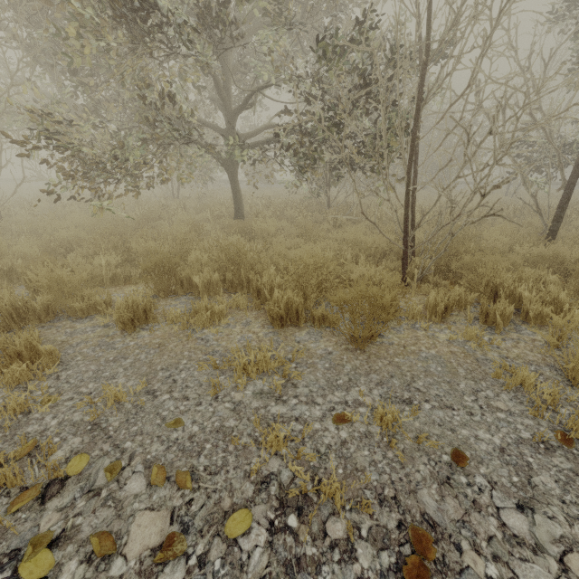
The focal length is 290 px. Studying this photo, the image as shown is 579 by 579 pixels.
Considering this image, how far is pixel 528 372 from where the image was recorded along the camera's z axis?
2355mm

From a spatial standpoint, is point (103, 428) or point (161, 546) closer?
point (161, 546)

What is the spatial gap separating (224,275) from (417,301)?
2.88 meters

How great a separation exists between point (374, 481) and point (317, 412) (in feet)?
1.89

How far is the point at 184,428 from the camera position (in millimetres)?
1978

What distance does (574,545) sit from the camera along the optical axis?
1.36 metres

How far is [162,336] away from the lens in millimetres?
3049

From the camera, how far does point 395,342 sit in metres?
2.98

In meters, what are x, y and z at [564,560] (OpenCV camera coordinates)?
(1.24, 1.22, 1.30)

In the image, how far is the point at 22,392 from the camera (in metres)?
2.29

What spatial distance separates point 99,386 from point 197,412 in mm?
912

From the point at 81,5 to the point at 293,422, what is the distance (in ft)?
19.7

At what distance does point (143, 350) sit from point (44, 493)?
1.36 metres

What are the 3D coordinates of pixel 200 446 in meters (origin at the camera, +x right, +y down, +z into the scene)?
(-0.57, 1.00, 1.85)

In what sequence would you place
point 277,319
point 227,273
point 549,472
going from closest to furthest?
point 549,472 → point 277,319 → point 227,273

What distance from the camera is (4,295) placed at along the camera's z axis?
10.0 feet

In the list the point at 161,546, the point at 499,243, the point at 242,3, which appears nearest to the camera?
the point at 161,546

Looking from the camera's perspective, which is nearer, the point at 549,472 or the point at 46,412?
the point at 549,472

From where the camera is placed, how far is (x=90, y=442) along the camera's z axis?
1.87m

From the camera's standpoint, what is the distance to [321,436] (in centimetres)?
192

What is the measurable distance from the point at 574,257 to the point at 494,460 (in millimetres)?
5030

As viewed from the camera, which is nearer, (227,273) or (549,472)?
(549,472)

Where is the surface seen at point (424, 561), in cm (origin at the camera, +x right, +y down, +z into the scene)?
(60, 121, 129)
